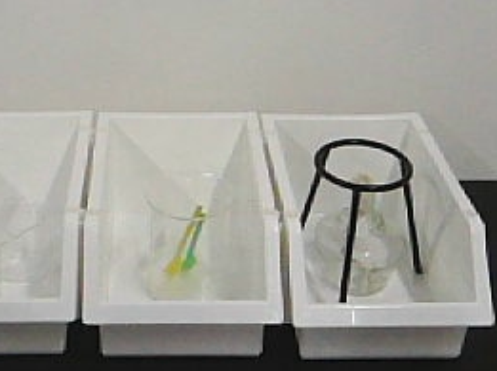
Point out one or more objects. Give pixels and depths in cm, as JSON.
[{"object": "round glass flask", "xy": [372, 271], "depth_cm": 83.8}, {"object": "glass beaker with droppers", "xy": [181, 215], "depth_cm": 92.2}, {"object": "black metal tripod stand", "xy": [320, 162], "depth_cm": 89.9}]
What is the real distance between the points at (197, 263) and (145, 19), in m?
0.24
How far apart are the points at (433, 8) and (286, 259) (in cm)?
33.0
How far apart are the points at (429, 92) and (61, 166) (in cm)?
38.2
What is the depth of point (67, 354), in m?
0.76
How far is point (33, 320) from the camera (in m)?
0.72
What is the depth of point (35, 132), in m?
0.90
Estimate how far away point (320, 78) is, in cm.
95.3
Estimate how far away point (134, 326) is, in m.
0.73
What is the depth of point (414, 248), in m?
0.86
